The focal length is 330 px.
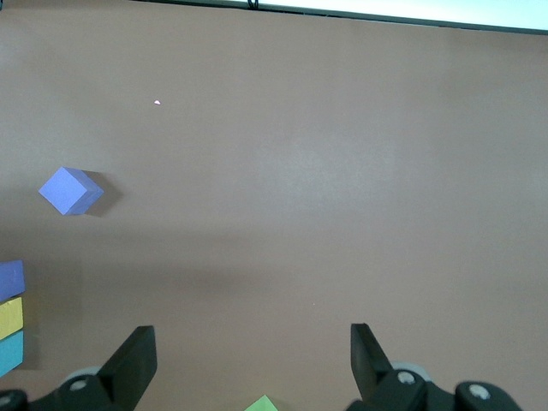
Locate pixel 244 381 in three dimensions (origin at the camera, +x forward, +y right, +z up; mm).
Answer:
(640, -61, -339)

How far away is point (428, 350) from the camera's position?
650 mm

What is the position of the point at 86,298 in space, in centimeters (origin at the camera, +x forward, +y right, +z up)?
(62.4, -36.1, -17.4)

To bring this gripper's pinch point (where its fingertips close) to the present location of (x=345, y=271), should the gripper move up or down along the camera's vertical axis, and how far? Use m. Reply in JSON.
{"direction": "down", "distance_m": 0.065}

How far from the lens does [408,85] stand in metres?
0.630

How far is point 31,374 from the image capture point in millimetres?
626

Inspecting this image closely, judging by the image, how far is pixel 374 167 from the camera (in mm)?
633

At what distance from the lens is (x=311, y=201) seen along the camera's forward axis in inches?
24.86

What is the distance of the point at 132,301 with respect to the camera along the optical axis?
627mm

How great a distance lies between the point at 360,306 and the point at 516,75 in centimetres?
53.8

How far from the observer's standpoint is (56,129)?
61.2cm

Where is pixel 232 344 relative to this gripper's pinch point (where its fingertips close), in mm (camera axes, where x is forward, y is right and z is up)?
(473, -73, -206)

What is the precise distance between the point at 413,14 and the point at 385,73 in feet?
0.374

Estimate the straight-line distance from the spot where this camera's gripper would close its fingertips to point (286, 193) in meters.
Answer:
0.474

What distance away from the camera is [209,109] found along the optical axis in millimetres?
619

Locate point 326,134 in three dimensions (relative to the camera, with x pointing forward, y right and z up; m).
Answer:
(0.628, 0.096, 0.138)

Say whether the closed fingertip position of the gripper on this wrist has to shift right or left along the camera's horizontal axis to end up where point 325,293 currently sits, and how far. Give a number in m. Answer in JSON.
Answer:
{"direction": "right", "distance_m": 0.107}

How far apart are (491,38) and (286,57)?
0.396m

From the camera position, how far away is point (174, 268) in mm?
627

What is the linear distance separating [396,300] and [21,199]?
0.737 m

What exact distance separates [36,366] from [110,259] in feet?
0.816

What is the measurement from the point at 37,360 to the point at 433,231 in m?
0.800
